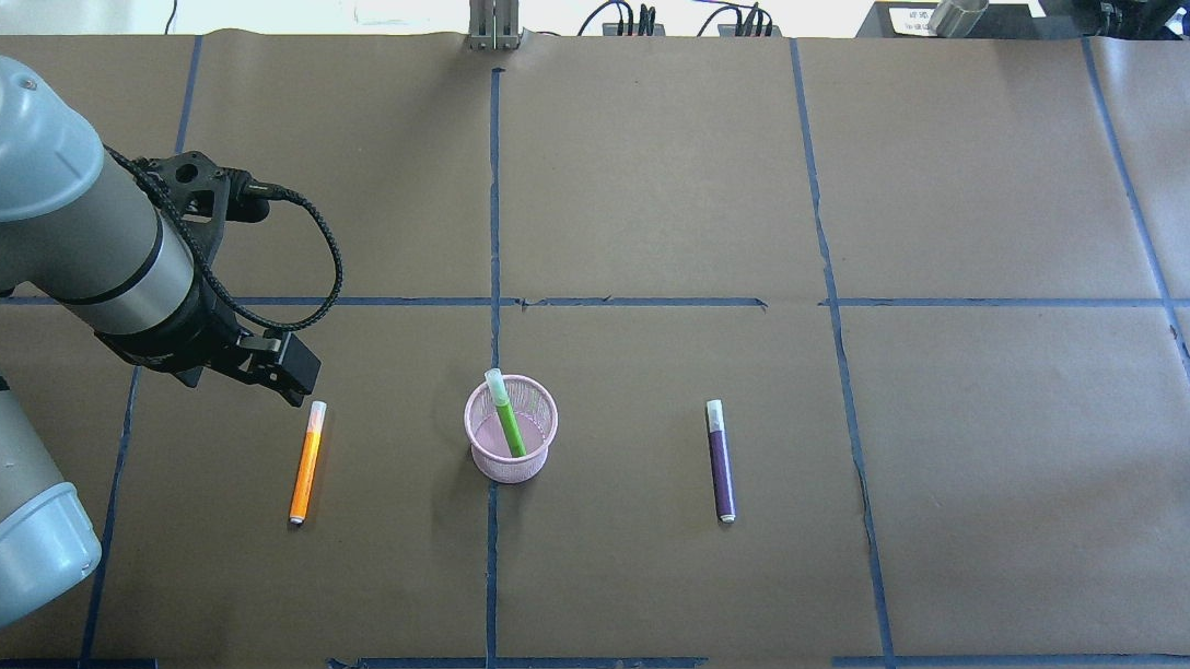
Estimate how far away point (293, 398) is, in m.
0.600
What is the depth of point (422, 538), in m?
0.799
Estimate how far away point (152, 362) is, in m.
0.489
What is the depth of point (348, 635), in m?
0.764
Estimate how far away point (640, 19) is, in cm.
112.3
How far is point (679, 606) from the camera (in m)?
0.780
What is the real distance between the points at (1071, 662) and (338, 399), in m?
0.801
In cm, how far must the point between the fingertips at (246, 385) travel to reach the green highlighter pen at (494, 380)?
23.8
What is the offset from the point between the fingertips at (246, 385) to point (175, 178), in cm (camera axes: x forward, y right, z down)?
-13.0, -0.1, -13.2
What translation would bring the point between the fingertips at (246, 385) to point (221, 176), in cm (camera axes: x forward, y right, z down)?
-13.1, 2.9, -13.4
